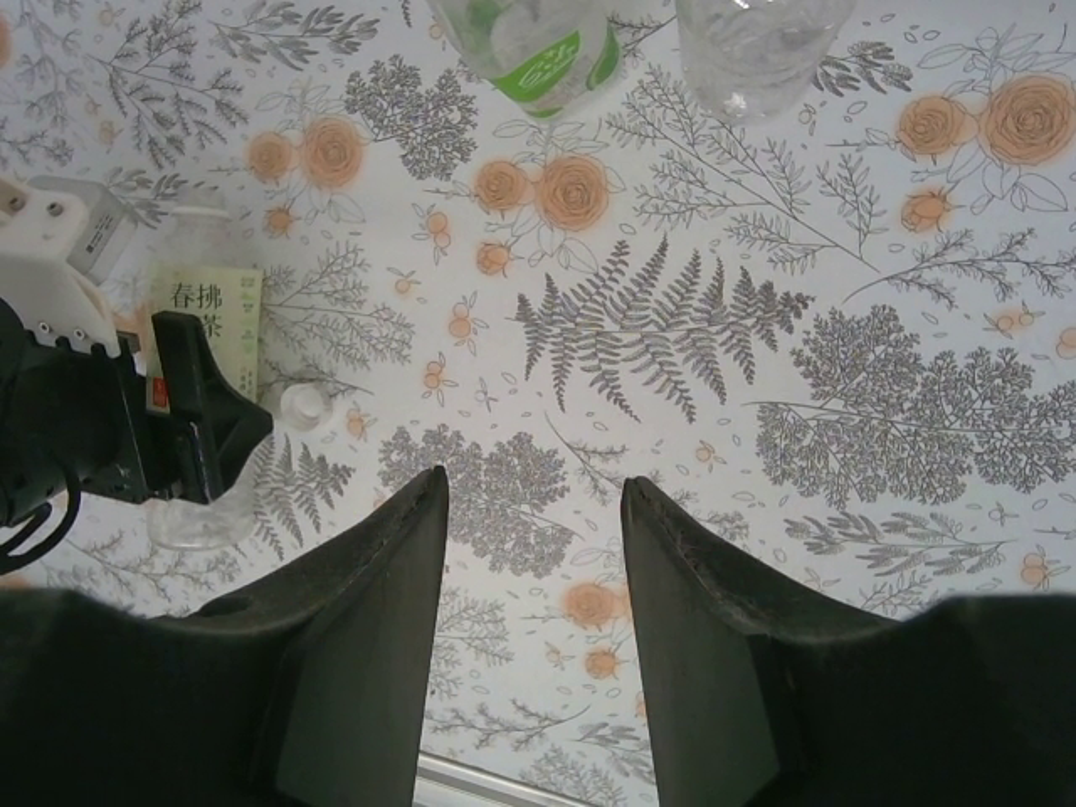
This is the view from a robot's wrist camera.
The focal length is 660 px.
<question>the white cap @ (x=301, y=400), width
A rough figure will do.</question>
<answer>About 3 centimeters, judging by the image.</answer>
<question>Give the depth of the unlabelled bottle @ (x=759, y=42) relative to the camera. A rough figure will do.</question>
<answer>The unlabelled bottle @ (x=759, y=42) sits about 32 centimeters away.</answer>
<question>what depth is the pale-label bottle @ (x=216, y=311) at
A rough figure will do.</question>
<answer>The pale-label bottle @ (x=216, y=311) sits about 37 centimeters away.</answer>
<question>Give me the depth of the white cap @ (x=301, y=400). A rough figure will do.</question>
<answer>It's about 41 centimeters away.</answer>
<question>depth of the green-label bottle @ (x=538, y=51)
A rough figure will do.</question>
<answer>Around 25 centimeters.</answer>
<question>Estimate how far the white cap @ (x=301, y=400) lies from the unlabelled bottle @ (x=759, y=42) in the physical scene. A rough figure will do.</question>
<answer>They're about 33 centimeters apart.</answer>
